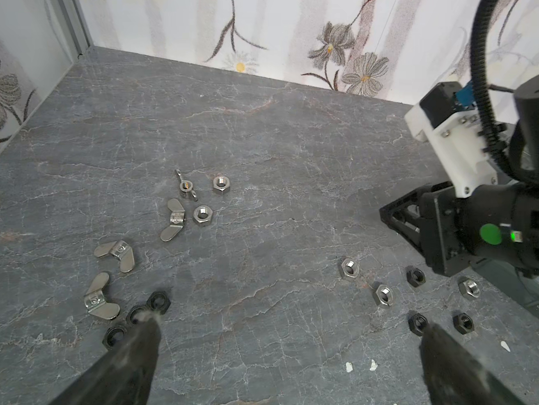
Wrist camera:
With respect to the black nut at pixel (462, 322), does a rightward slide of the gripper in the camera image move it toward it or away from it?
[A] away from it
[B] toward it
B
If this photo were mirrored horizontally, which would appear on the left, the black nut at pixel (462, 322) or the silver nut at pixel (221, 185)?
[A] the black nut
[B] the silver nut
A
